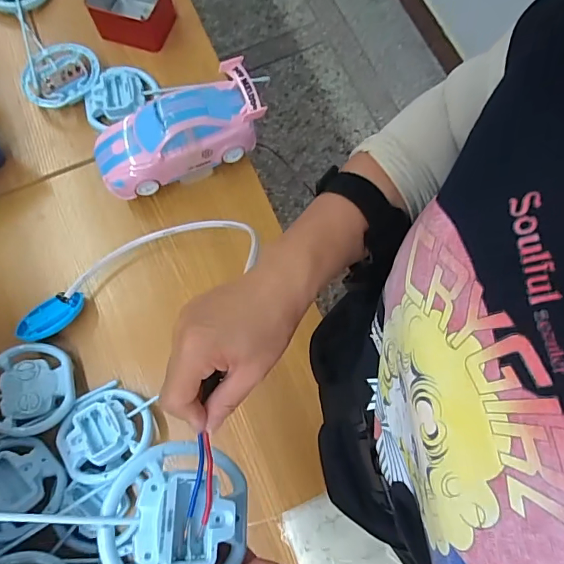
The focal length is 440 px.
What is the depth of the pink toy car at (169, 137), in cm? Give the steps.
Edge pixels: (97, 165), (266, 79)
True size ≈ 22.2 cm
Size in pixels = √((266 - 97)² + (165 - 79)²) = 190 px
Distance = focal length × true size / size in pixels = 440 × 22.2 / 190 = 51.4 cm
